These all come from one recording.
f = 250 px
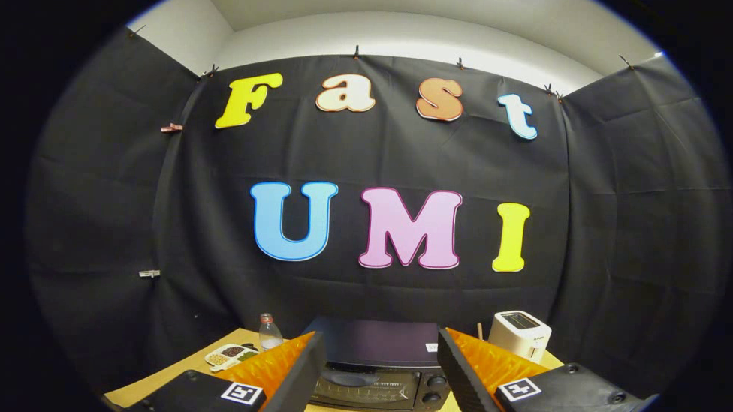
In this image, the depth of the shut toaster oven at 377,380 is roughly 32.2 cm.
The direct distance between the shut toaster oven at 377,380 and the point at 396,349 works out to 9.1 cm.
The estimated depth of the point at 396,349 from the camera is 40.0 cm.
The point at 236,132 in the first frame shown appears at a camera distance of 90.8 cm.
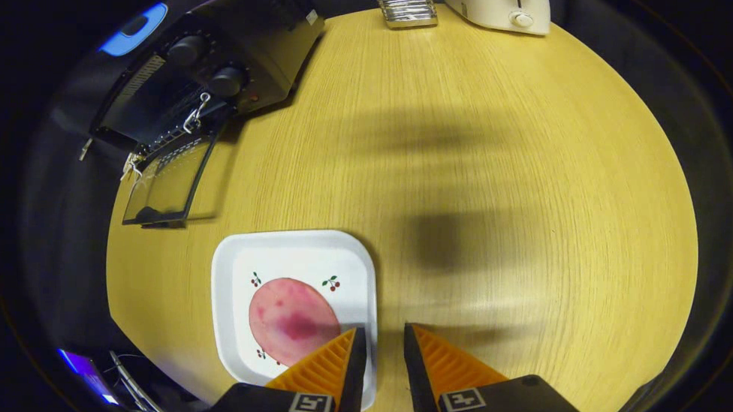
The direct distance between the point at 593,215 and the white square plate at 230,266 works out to 31.8 cm.
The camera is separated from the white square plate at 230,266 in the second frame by 19.9 cm.
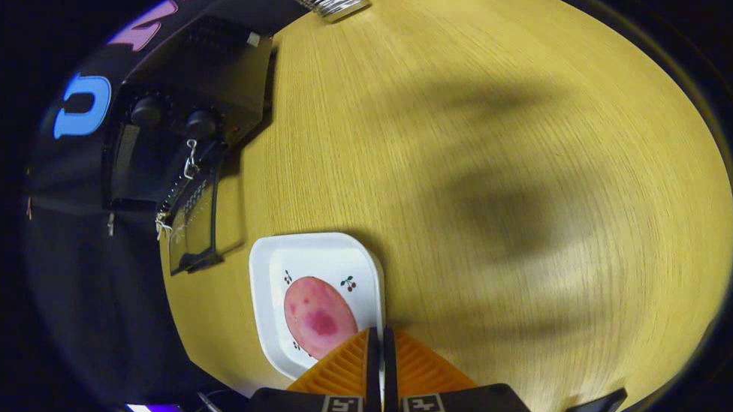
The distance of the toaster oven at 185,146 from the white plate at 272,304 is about 24.0 cm.
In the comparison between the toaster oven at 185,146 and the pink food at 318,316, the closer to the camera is the pink food.
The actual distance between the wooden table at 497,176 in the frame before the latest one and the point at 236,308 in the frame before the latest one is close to 25.6 cm.
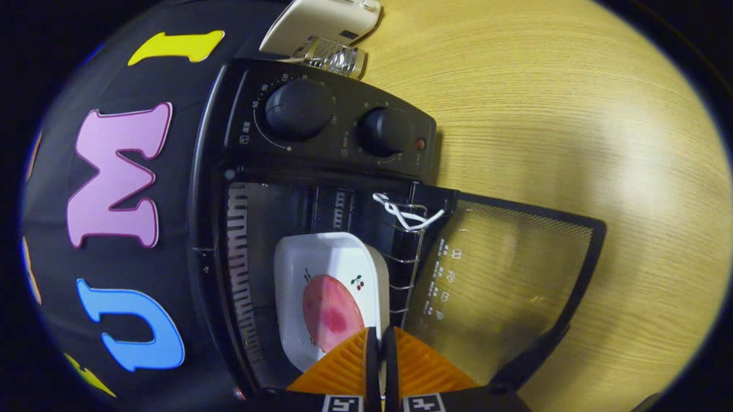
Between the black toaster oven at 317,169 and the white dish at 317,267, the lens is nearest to the black toaster oven.
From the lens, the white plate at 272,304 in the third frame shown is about 21.8 cm away.
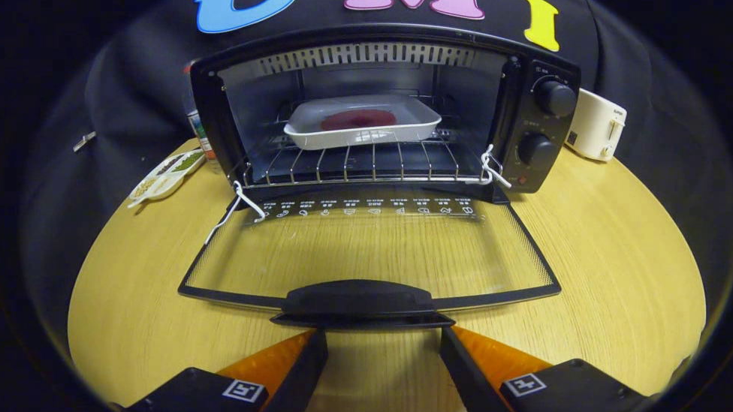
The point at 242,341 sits 14.1 cm from the camera.
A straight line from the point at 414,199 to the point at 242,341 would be 21.8 cm long.
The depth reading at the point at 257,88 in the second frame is 21.6 cm.
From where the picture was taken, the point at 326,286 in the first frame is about 81.1 cm away.
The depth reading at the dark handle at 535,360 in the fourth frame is 13.2 cm.
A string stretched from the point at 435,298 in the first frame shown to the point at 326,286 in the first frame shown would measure 39.5 cm.
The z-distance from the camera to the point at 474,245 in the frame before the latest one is 19.6 cm.
